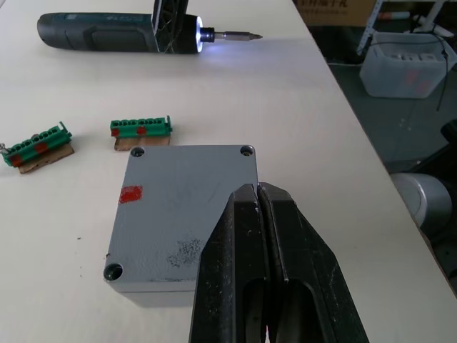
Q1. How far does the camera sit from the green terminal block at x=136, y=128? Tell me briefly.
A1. About 23.0 cm from the camera.

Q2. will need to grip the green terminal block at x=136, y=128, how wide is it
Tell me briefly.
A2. The green terminal block at x=136, y=128: about 1.5 cm.

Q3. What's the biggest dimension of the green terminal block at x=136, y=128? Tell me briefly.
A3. Looks like 4.8 cm.

